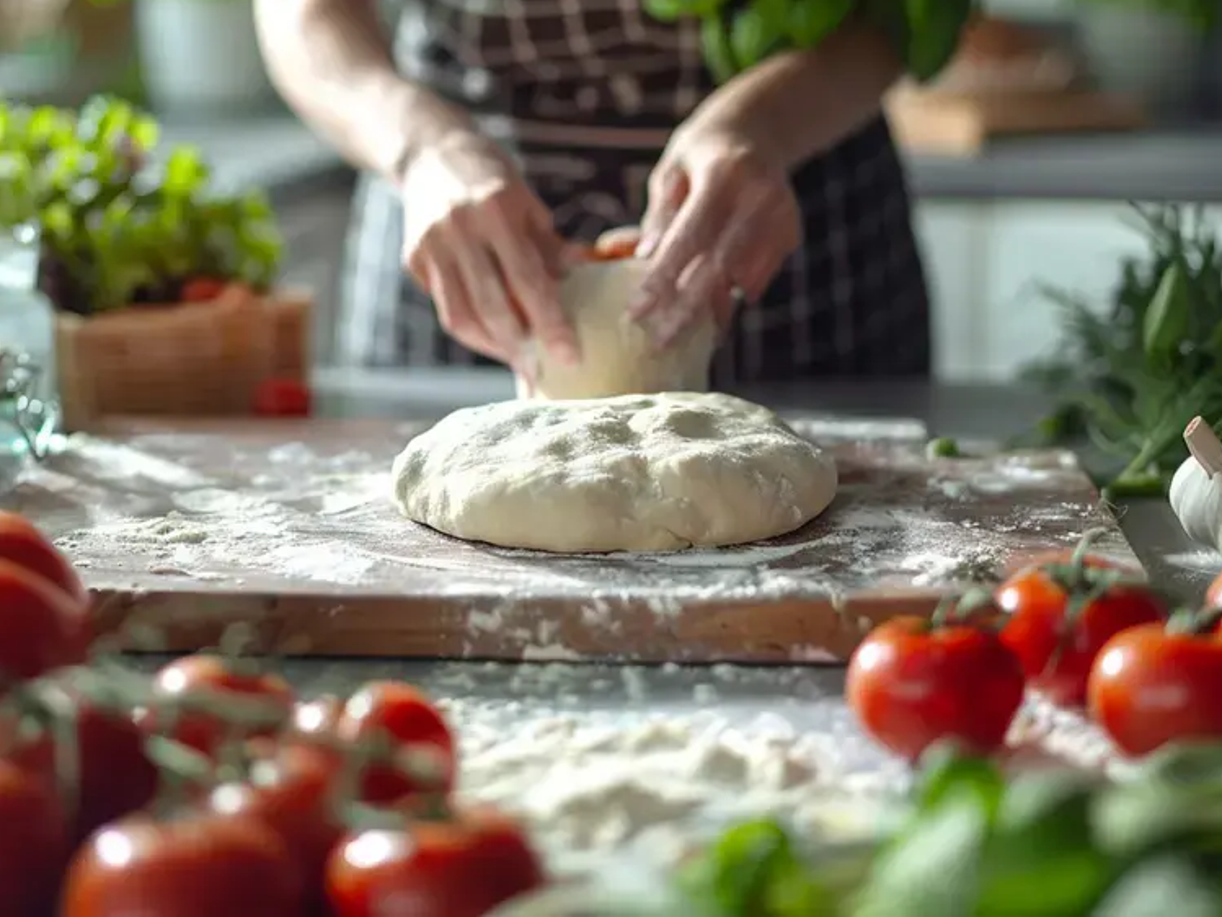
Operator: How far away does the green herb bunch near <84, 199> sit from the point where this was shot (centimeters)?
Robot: 164.7 centimeters
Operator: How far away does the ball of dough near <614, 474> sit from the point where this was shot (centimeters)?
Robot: 133.6 centimeters
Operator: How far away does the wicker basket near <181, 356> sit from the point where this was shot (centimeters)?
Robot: 163.7 centimeters
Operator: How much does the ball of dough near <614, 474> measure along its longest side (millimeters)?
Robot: 191 millimeters
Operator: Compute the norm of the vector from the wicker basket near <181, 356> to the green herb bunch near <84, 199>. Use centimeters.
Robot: 9.9 centimeters
